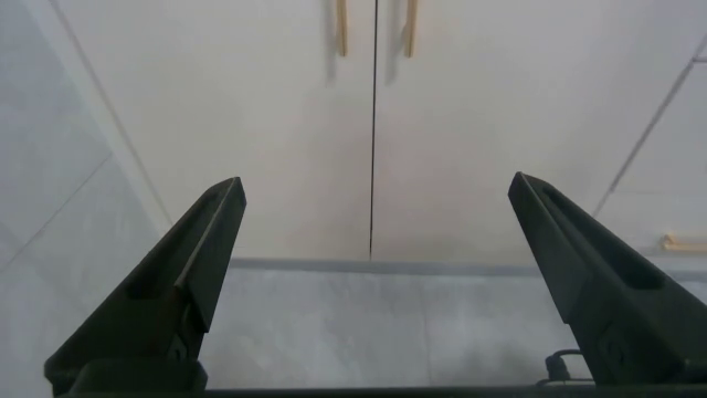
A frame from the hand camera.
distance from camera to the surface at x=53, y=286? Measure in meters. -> Approximately 0.521 m.
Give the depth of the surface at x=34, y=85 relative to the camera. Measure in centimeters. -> Close to 47.4 cm.
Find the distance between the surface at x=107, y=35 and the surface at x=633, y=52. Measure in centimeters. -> The distance is about 69.2 cm.
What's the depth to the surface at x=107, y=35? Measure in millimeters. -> Depth: 478 mm.
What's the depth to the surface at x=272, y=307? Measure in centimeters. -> The surface at x=272, y=307 sits about 87.6 cm away.
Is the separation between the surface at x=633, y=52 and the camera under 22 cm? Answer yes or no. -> no
